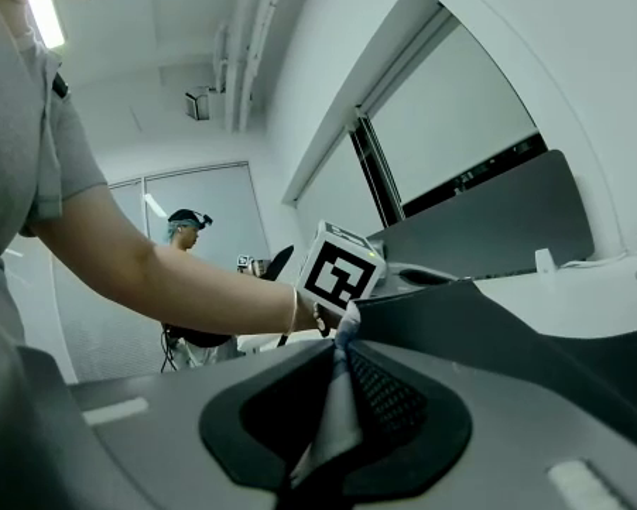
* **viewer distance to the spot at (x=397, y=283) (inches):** 8.2
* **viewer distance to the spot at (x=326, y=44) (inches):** 34.5
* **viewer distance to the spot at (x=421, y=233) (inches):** 25.5
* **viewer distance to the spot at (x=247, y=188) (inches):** 87.9
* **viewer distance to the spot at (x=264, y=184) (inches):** 89.6
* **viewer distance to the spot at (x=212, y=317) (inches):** 9.7
